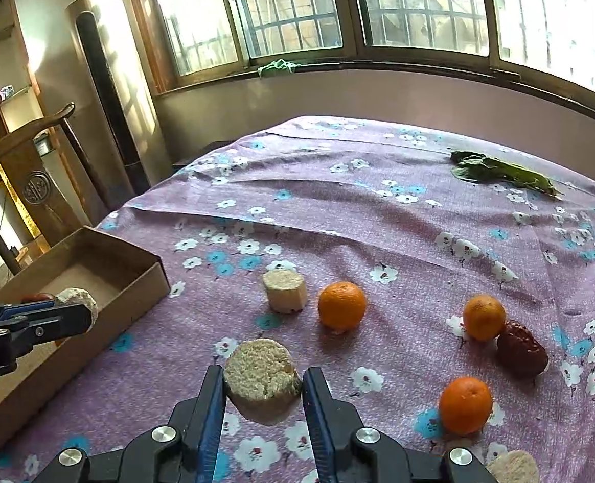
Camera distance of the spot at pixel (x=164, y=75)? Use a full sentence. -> The photo places the spot at pixel (x=164, y=75) at a depth of 1.795 m.
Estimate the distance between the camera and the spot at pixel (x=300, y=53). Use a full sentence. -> The estimated depth of the spot at pixel (x=300, y=53) from the camera is 1.414 m.
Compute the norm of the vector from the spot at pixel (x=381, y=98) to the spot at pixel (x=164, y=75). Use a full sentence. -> The estimated distance from the spot at pixel (x=164, y=75) to the spot at pixel (x=381, y=98) is 1.463 m.
